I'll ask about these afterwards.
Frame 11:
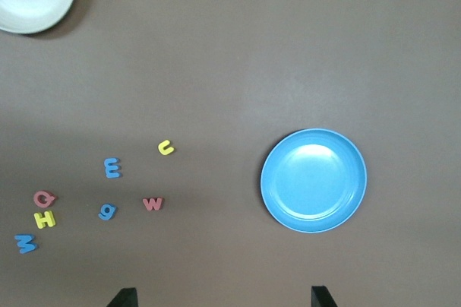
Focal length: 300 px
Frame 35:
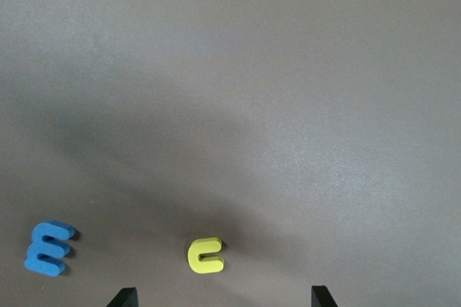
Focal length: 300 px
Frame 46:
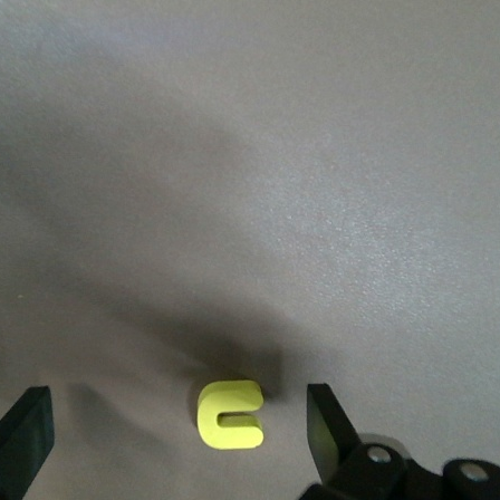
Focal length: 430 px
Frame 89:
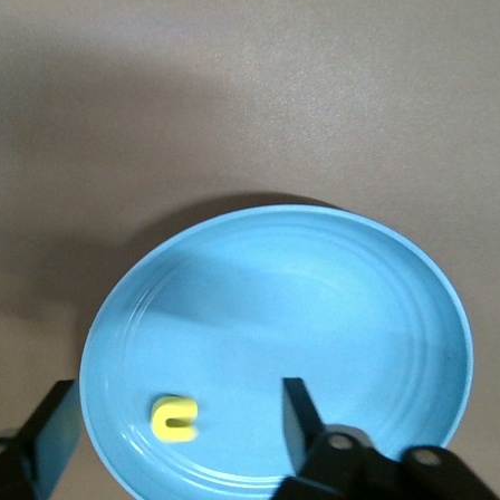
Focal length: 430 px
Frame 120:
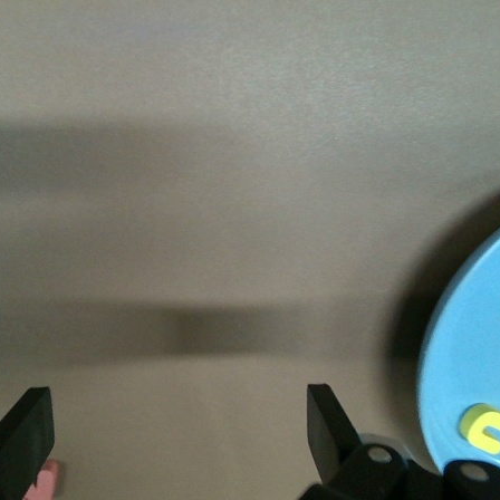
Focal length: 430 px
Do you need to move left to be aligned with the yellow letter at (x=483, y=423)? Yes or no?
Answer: No.
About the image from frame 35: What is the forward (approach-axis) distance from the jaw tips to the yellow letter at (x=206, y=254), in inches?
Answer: About 1.9 inches.
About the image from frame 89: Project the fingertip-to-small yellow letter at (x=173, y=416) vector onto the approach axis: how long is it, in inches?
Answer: About 2.6 inches.
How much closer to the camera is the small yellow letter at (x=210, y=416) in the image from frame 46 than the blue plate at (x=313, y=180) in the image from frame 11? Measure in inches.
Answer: 15.9 inches.
